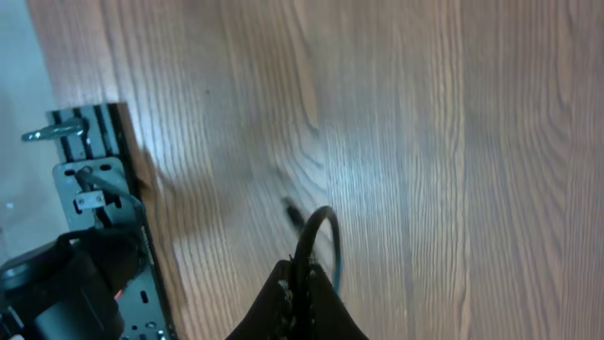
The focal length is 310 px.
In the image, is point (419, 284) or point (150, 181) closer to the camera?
point (150, 181)

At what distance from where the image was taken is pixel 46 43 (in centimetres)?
30.0

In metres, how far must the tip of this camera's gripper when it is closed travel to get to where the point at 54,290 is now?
0.183

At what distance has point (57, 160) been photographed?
1.047ft

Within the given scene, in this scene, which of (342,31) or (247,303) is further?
(247,303)

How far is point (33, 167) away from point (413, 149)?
0.410 meters

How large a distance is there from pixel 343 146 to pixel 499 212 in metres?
0.208

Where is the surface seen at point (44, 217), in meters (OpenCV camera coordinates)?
(-0.283, 0.052, 0.332)

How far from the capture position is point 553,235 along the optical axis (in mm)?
376

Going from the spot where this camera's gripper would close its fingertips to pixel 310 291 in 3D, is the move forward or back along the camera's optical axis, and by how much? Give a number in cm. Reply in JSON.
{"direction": "back", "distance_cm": 2.2}

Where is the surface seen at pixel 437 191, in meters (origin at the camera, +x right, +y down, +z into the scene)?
(0.156, 0.024, 0.355)

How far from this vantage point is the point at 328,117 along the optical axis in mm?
331

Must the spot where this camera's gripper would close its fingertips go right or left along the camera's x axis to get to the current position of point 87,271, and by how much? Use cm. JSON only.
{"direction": "left", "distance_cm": 14.8}

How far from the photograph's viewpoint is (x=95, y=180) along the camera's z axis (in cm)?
30.3

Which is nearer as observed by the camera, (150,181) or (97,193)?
(97,193)

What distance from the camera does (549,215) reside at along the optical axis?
37.0 centimetres

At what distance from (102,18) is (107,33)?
0.014 metres

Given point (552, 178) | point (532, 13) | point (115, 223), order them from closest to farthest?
1. point (115, 223)
2. point (532, 13)
3. point (552, 178)

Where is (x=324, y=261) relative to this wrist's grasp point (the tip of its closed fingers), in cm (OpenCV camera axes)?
(2.6, 7.4, 26.8)

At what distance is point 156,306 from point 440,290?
1.106 ft

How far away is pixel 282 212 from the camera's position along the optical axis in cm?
34.9

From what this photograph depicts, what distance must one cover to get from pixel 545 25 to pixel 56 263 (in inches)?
19.17

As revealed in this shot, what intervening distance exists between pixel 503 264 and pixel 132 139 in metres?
0.460

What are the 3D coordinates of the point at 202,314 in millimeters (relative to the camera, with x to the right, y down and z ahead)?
(-122, 174, 369)

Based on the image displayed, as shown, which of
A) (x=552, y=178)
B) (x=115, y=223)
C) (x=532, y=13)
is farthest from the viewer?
(x=552, y=178)

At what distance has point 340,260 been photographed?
0.365 metres

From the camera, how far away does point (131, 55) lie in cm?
30.7
